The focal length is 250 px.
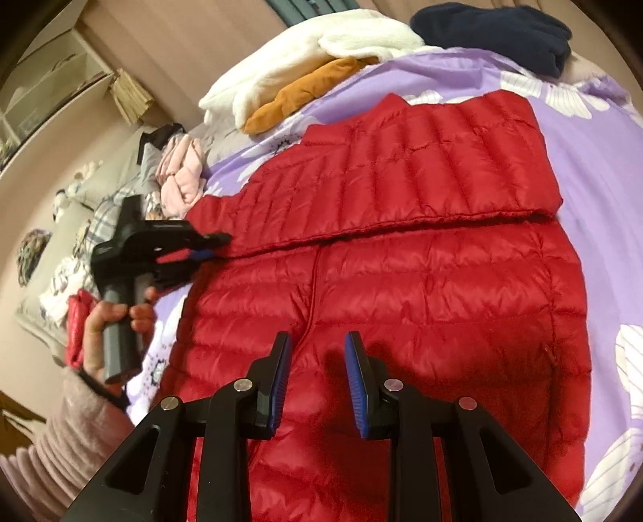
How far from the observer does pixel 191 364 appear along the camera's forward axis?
0.218 meters

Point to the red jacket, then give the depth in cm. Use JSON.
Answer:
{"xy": [422, 289], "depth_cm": 14.3}

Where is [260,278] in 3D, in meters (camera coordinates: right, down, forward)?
(-0.057, 0.001, 0.227)

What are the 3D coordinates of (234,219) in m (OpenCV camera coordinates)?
(-0.125, -0.082, 0.335)

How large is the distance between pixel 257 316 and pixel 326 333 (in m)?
0.068

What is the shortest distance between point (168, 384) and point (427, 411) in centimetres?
28.1

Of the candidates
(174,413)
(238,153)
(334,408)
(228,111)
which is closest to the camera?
(174,413)

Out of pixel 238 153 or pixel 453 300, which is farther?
pixel 238 153

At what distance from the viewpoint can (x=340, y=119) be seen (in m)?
0.413

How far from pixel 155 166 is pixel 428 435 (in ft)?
2.963

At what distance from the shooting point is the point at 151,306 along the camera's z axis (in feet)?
0.687

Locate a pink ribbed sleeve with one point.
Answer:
(67,431)

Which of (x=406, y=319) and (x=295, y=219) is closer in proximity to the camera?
(x=406, y=319)

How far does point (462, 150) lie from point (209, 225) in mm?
360

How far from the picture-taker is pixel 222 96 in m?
0.455

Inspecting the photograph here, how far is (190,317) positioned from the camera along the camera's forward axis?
0.271 metres

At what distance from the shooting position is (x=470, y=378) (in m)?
0.103

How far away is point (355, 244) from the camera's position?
0.193 meters

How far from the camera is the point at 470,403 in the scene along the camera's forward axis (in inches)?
2.55

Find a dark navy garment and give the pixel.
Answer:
[494, 28]
